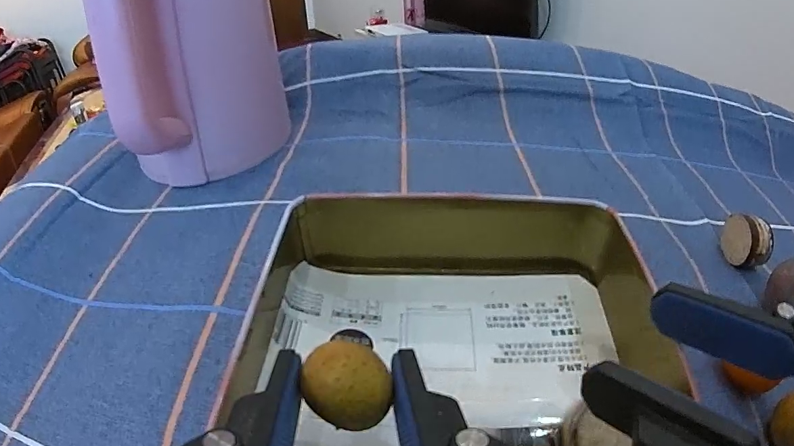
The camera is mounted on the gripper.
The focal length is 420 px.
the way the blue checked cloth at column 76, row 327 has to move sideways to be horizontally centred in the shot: right.
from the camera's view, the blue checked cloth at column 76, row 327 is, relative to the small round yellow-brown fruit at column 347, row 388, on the left.
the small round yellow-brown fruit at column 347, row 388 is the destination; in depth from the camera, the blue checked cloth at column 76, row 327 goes closer
